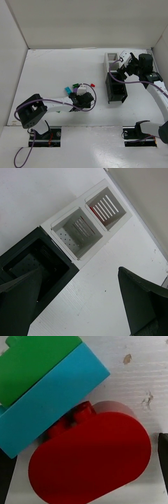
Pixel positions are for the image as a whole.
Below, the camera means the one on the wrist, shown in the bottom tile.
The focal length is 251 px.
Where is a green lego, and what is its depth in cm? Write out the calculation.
Location: (26, 360)
Opposite edges: (9, 336), (43, 375)
Apparent size = √((43 - 9)² + (375 - 336)²) = 52 px
Real size ≈ 2.3 cm
Distance from the camera = focal length · real size / apparent size = 251 · 2.3 / 52 = 11.1 cm
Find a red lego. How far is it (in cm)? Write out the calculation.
Location: (88, 462)
Opposite edges: (29, 481), (141, 424)
Apparent size = √((141 - 29)² + (481 - 424)²) = 126 px
Real size ≈ 6.1 cm
Distance from the camera = focal length · real size / apparent size = 251 · 6.1 / 126 = 12.2 cm
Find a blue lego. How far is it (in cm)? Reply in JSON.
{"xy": [49, 409], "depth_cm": 11.6}
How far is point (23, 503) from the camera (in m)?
0.16
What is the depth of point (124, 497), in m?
0.16
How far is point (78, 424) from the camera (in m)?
0.12
